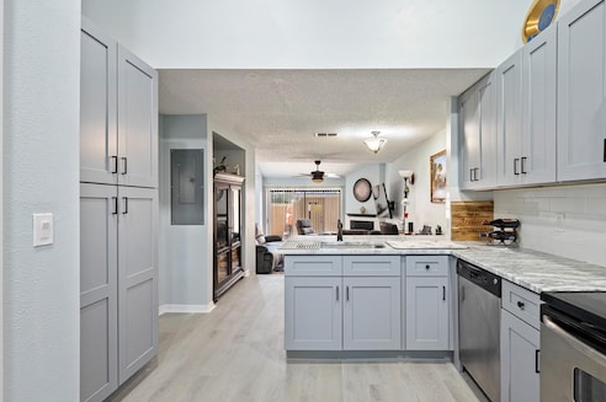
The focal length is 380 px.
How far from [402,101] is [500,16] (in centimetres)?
110

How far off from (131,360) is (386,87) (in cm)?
286

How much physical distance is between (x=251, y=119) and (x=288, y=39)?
5.97ft

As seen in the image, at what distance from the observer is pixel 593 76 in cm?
171

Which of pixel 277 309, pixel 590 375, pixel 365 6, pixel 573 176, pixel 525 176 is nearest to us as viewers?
pixel 590 375

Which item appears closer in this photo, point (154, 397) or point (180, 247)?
point (154, 397)

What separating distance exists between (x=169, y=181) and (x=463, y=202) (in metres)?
3.27

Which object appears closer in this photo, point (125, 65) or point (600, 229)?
point (600, 229)

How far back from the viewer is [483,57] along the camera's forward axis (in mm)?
2820

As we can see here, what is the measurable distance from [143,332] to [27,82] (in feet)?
6.17

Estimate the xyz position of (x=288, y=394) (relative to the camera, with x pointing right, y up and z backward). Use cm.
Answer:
(-9, -129, -252)

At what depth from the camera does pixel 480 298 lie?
2.32 meters

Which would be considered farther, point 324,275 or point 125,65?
point 324,275

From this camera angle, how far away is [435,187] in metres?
5.32

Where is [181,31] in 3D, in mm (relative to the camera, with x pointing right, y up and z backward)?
(-915, 1292, -2986)

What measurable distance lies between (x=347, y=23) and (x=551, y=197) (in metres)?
1.95

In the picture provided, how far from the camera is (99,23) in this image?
310cm

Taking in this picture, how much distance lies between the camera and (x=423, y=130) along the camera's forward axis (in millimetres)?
5210

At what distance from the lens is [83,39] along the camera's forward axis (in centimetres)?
210

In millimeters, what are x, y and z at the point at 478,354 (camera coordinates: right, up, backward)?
(1139, -998, -2376)

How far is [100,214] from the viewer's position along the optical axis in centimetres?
225

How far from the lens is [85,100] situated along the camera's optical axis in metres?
2.12

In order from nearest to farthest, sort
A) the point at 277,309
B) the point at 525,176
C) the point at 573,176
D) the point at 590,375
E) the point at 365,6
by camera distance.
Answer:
1. the point at 590,375
2. the point at 573,176
3. the point at 525,176
4. the point at 365,6
5. the point at 277,309
